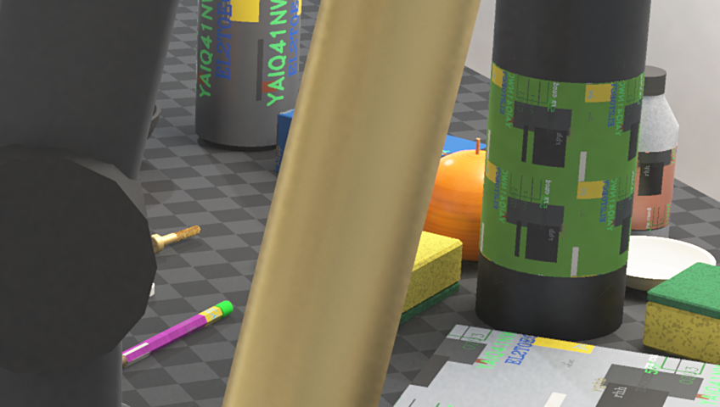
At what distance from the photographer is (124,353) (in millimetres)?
1199

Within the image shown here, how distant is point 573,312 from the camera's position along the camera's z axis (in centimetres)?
126.1

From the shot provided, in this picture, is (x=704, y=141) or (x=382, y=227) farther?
(x=704, y=141)

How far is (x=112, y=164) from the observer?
0.856 metres

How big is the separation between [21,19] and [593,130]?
47.0cm

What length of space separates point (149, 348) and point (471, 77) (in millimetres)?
671

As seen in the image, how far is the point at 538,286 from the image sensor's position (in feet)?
4.121

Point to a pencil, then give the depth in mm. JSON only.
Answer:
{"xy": [176, 333], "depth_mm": 1234}

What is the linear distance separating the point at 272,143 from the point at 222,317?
33.6 cm

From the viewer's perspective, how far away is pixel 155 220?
1437 millimetres

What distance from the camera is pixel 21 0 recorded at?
0.836m

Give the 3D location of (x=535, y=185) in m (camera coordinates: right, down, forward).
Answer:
(0.099, -0.010, 1.239)

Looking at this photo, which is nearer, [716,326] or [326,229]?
[326,229]

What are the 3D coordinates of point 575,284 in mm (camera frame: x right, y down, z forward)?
(123, 47, 1255)

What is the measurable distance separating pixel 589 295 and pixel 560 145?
0.094 metres

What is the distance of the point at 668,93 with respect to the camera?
1.686 m

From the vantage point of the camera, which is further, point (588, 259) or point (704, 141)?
point (704, 141)

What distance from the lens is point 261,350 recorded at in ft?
2.092
